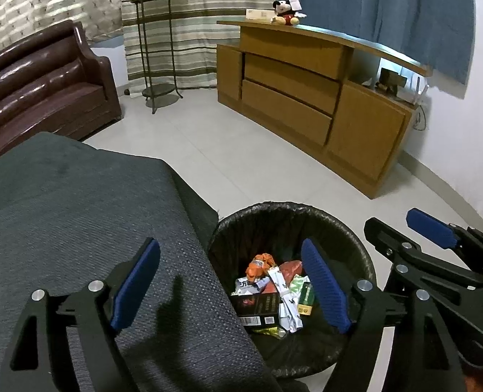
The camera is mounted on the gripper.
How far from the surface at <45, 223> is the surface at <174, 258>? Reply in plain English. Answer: Around 5.6 inches, point to point.
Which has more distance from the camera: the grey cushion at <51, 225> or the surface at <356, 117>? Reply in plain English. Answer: The surface at <356, 117> is further away.
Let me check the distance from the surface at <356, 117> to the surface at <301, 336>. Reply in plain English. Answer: 34.8 inches or so.
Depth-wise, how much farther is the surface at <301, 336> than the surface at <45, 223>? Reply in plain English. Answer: Depth difference is 3.8 inches.
